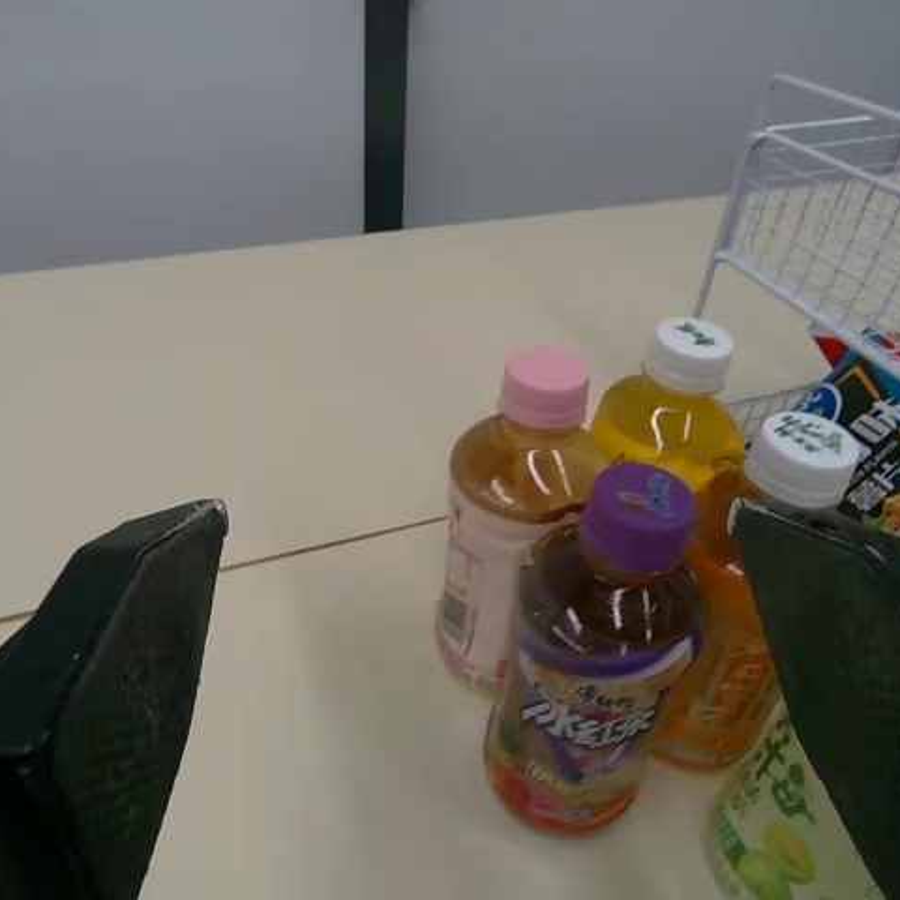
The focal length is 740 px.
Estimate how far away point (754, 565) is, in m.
0.10
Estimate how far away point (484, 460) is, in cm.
26.4
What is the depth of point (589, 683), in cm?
21.5
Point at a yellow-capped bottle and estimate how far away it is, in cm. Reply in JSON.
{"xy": [662, 417], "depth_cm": 27.3}
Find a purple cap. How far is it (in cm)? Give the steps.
Position in the image: (642, 510)
Opposite edges: (590, 500), (690, 537)
Size in pixels = sqrt((690 - 590)^2 + (537 - 500)^2) = 107 px
Physical size ≈ 2.8 cm
Distance = focal length * physical size / size in pixels = 740 * 2.8 / 107 = 19.4 cm
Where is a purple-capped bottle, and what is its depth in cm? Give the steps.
Position in the image: (608, 610)
Opposite edges: (512, 628), (685, 667)
Size in pixels = sqrt((685 - 512)^2 + (667 - 628)^2) = 177 px
Physical size ≈ 5.2 cm
Distance = focal length * physical size / size in pixels = 740 * 5.2 / 177 = 21.7 cm
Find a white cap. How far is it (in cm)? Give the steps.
Position in the image: (687, 360)
Opposite edges: (651, 343), (726, 368)
Size in pixels = sqrt((726 - 651)^2 + (368 - 343)^2) = 79 px
Physical size ≈ 2.7 cm
Distance = focal length * physical size / size in pixels = 740 * 2.7 / 79 = 25.3 cm
